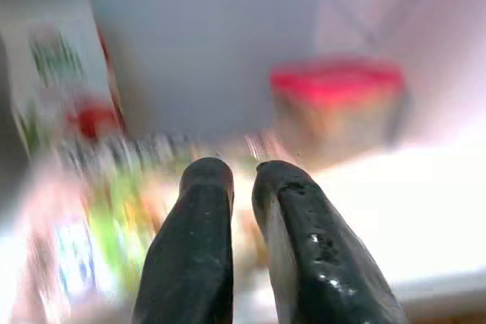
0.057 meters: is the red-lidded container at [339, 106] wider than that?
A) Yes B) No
A
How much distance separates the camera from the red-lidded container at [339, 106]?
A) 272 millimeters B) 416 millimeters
A
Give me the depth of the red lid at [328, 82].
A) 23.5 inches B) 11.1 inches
B
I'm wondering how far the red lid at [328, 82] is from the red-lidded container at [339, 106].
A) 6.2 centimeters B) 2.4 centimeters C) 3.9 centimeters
B
